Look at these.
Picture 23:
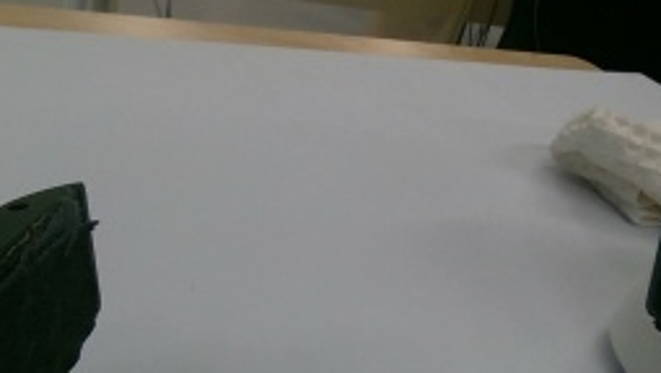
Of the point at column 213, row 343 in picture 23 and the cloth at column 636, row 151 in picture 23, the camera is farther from the cloth at column 636, row 151 in picture 23.
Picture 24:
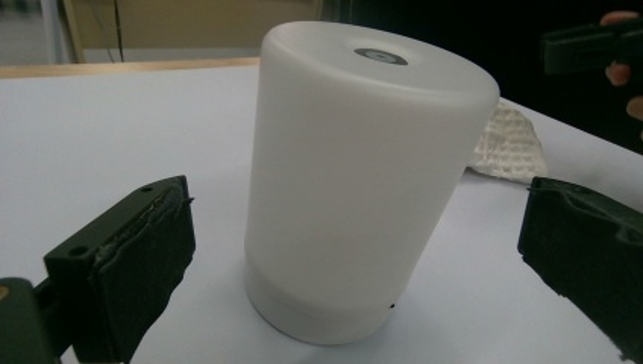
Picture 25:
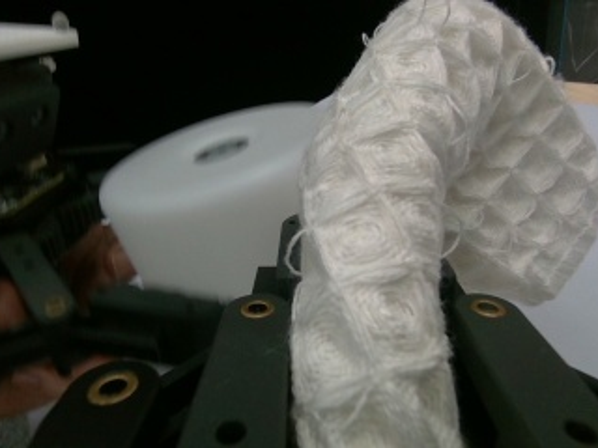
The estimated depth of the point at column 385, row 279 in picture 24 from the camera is 131 millimeters.
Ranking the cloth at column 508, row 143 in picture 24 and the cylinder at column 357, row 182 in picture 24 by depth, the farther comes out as the cloth.
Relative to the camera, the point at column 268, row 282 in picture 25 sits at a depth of 92 millimeters.
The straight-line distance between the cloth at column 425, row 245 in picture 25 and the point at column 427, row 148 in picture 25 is 18 millimeters.
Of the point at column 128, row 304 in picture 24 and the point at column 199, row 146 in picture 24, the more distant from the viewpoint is the point at column 199, row 146 in picture 24.
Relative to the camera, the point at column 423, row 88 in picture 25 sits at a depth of 76 millimeters.
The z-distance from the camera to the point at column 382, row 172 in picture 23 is 327 millimeters.
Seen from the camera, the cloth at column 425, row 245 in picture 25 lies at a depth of 66 millimeters.
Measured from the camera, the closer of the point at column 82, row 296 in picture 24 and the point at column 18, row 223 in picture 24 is the point at column 82, row 296 in picture 24.
